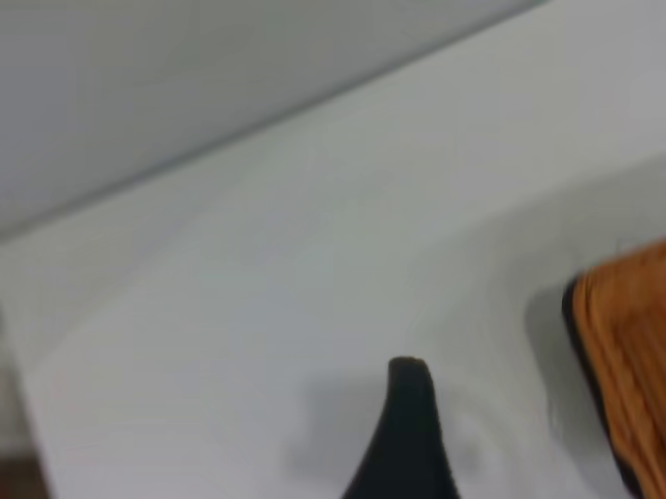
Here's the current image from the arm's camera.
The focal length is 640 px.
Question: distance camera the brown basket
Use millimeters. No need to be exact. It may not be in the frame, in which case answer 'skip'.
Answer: 541

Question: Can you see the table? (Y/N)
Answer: Y

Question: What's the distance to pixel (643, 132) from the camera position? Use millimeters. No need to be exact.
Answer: 630

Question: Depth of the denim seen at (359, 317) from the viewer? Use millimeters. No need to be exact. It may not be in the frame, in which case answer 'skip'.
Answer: skip

